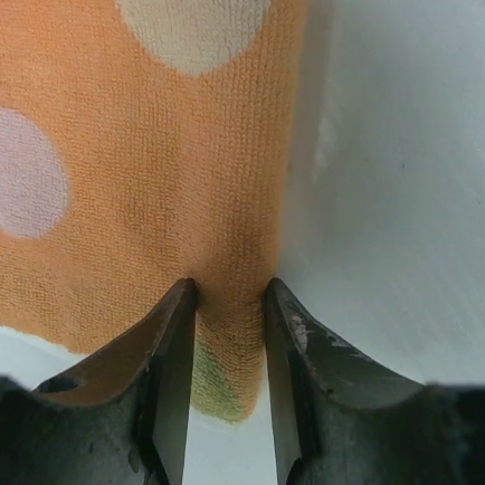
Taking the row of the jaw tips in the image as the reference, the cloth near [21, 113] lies above it.
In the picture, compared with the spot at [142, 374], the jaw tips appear higher.
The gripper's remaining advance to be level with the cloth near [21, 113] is 4.9 centimeters.
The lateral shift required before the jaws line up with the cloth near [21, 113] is 6.8 centimeters left.
